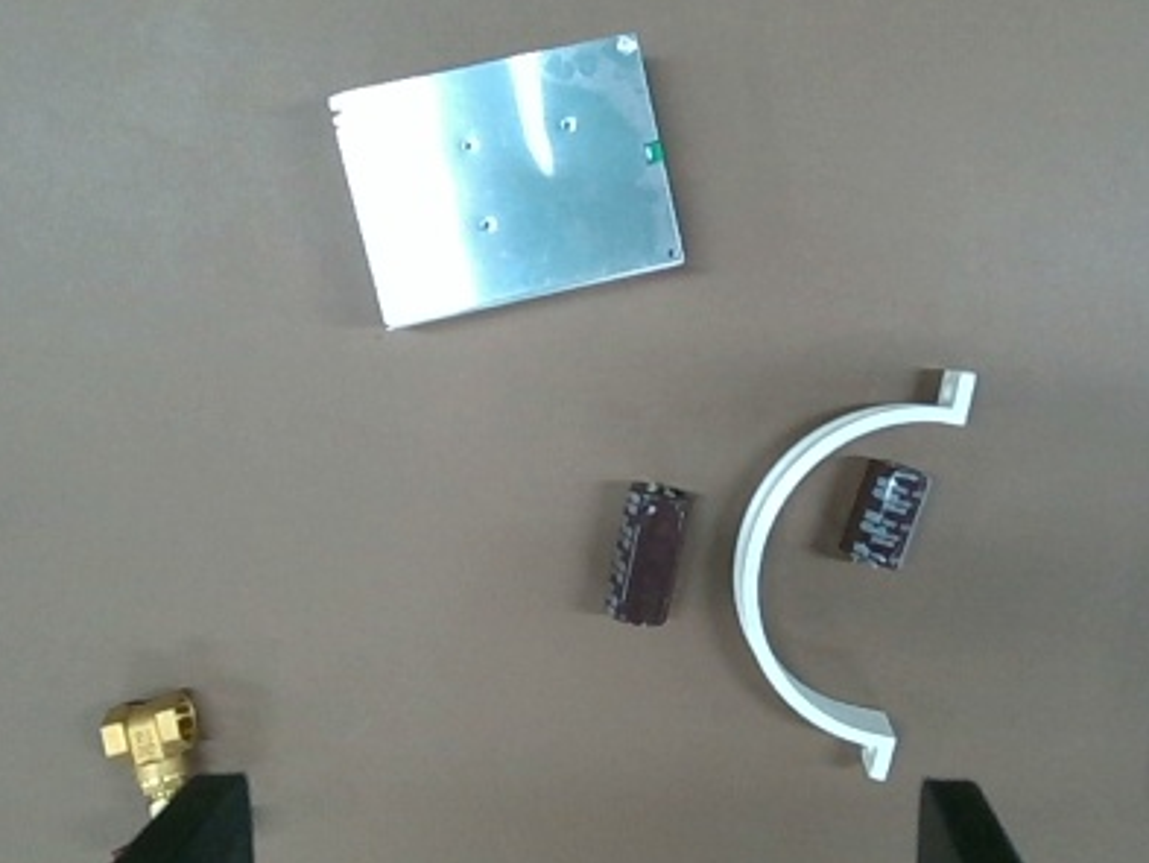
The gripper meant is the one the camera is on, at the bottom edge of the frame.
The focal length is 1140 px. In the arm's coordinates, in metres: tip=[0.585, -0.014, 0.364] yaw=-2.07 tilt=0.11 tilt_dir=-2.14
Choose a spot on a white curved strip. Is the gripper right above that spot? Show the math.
White curved strip: pixel (858, 724)
Where the gripper would land: (549, 473)
Gap right in the image ≈ 0.143 m
Gap up in the image ≈ -0.124 m
Image right, in the arm's axes = (cos(yaw), sin(yaw)) = (cos(-2.07), sin(-2.07)) = (-0.479, -0.878)
Image up, in the arm's axes = (-sin(yaw), cos(yaw)) = (0.878, -0.479)
Move = gap right × image right + gap up × image up = 0.143 × (-0.479, -0.878) + (-0.124) × (0.878, -0.479) = (-0.177, -0.066) m
New position = tip + move = (0.585, -0.014) + (-0.177, -0.066) = (0.408, -0.080) m
Length of the move = √((-0.177)² + (-0.066)²) = 0.189 m
Lined up (within 0.02 m)? 0.189 ≥ 0.02, so no
